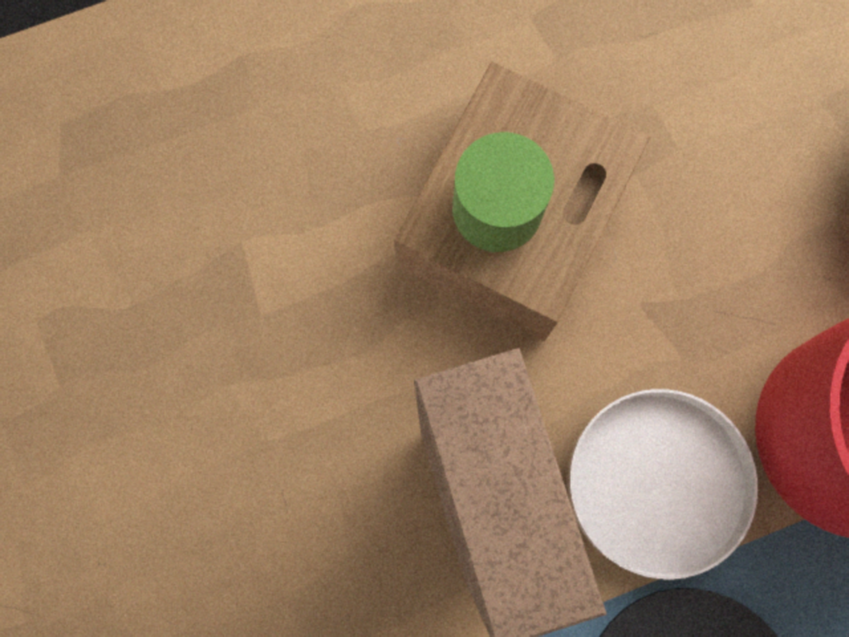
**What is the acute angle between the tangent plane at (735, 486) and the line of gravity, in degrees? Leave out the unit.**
90

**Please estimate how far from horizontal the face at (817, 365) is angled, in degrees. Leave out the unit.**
89

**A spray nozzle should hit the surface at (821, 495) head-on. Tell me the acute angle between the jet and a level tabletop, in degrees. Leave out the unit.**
1

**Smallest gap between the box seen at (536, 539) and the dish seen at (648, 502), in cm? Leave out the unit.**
2.7

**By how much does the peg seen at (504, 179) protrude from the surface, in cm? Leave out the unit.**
3.8

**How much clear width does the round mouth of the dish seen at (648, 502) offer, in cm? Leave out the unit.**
8.0

